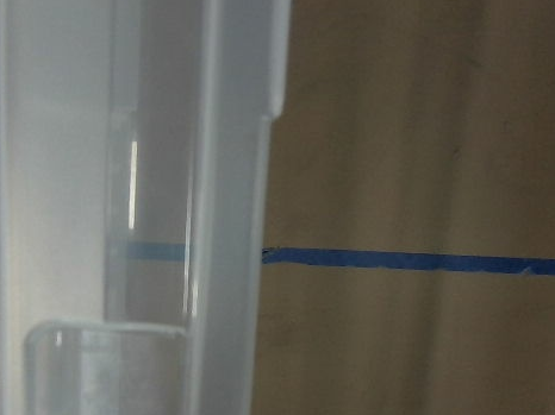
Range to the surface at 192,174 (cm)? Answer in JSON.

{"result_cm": 30.9}

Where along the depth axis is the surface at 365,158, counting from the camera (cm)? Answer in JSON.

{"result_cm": 31.4}

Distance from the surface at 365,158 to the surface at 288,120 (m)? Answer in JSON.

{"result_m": 0.048}

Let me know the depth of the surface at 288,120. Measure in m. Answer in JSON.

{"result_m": 0.309}

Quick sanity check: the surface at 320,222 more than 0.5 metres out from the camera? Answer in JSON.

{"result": false}

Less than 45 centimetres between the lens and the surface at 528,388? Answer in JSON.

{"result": true}

